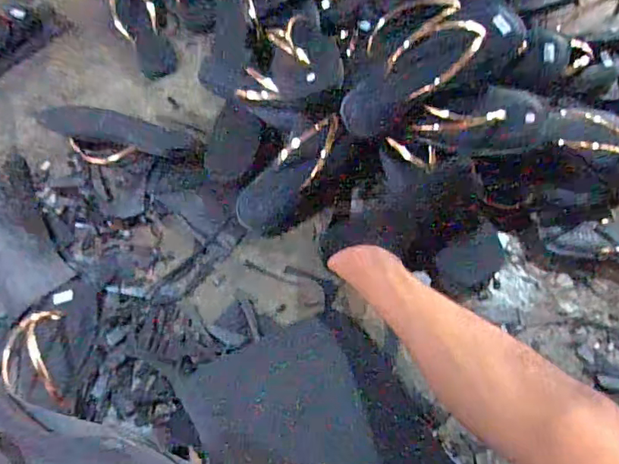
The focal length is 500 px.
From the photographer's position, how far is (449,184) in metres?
0.67

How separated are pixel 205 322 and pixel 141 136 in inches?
12.84

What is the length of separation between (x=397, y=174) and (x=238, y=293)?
26.7 cm

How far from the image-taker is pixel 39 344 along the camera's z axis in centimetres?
60.2

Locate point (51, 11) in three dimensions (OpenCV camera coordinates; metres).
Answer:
(-0.474, -0.406, 0.962)

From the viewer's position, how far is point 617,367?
0.60 metres

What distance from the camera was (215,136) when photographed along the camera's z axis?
76.9cm

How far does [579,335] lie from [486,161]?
25.3 cm

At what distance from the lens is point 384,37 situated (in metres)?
0.68

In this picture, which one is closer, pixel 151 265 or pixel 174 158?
pixel 151 265

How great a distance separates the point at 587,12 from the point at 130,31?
0.75 meters

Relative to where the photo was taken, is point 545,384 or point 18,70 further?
point 18,70

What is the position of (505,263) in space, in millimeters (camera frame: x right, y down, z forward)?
(270, 44, 677)

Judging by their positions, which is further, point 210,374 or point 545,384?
point 210,374

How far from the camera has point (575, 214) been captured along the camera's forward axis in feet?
2.26

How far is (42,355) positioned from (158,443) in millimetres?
174

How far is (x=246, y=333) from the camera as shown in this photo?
24.99 inches

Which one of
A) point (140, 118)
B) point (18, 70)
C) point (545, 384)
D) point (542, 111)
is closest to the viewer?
point (545, 384)

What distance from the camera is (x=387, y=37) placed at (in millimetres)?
673

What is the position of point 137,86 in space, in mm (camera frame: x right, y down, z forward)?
(-291, -248, 877)

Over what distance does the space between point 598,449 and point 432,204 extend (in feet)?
1.24

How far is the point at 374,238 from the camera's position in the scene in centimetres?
67.7

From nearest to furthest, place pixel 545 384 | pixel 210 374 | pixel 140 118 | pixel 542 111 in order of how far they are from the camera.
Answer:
pixel 545 384
pixel 210 374
pixel 542 111
pixel 140 118
